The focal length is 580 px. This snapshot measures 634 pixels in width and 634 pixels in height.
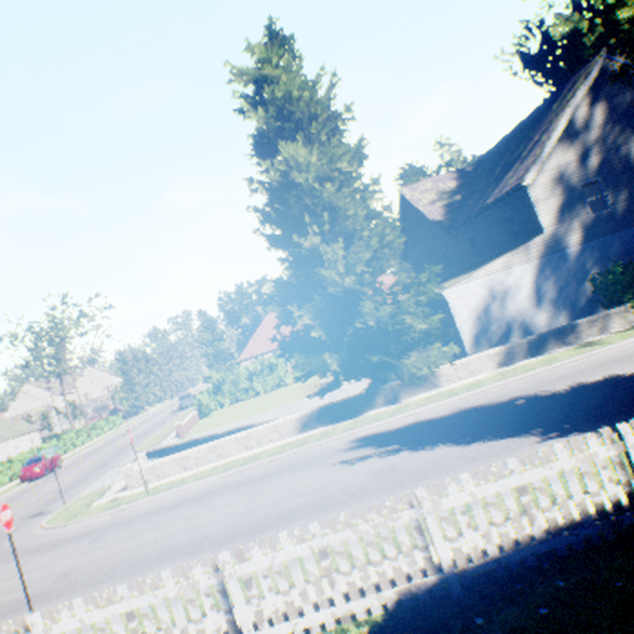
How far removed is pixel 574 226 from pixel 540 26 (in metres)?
15.0

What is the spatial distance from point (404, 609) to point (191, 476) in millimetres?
14369

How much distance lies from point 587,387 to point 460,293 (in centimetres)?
1133

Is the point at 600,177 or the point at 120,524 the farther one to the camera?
the point at 600,177

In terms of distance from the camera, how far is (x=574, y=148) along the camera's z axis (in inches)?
1110

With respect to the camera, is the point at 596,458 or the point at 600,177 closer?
the point at 596,458

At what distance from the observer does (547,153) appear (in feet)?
92.1

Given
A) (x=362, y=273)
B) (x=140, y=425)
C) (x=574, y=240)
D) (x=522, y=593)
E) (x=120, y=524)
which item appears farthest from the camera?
(x=140, y=425)

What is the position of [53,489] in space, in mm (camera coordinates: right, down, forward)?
(-14600, 9584, 30314)

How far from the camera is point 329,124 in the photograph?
78.2ft

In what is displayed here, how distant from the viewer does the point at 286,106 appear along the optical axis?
899 inches

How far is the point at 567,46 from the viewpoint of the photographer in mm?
34425

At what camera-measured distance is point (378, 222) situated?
23506mm

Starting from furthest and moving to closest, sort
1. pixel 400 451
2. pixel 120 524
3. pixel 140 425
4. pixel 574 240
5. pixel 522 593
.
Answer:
1. pixel 140 425
2. pixel 574 240
3. pixel 120 524
4. pixel 400 451
5. pixel 522 593

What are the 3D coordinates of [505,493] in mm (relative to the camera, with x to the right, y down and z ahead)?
(2184, 2113, 7566)

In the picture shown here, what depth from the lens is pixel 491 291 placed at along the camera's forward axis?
27.4 metres

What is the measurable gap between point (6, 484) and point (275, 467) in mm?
34980

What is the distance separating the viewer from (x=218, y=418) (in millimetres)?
41553

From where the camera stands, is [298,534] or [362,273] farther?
[362,273]

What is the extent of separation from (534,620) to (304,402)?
28.0m

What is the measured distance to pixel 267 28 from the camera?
24336 millimetres

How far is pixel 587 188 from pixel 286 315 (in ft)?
81.7

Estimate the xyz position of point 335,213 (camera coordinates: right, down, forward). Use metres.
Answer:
(0.56, -4.13, 23.55)
